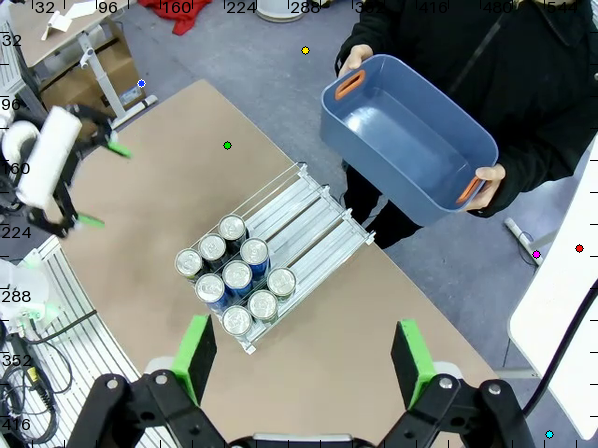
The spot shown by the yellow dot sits 2146 mm from the camera.
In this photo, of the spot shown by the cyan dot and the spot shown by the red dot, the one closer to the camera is the spot shown by the red dot.
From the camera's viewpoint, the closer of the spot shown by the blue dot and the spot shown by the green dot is the spot shown by the green dot.
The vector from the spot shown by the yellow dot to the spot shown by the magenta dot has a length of 2083 mm.
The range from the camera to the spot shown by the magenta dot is 1750 mm.
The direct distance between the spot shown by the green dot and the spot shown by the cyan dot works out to 2434 mm.
